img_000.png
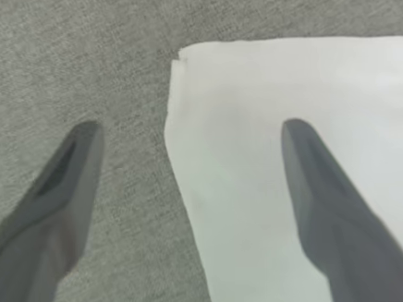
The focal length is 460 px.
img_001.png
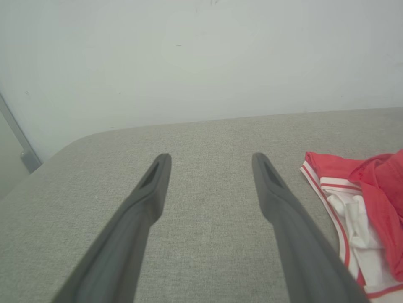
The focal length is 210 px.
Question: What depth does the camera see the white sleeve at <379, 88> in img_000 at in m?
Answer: approx. 0.150 meters

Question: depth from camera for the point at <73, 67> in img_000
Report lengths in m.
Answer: approx. 0.155 meters

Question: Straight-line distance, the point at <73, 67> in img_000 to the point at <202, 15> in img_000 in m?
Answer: approx. 0.049 meters

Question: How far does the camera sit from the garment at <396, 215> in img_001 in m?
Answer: approx. 0.166 meters

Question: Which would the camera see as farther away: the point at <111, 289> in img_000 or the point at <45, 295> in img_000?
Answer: the point at <111, 289> in img_000

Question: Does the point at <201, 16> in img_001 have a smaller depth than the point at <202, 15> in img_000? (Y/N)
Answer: N

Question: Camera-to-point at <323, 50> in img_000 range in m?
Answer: approx. 0.153 meters

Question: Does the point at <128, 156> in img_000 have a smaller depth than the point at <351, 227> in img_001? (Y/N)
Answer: Y

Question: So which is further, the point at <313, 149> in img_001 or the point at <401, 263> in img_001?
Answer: the point at <313, 149> in img_001

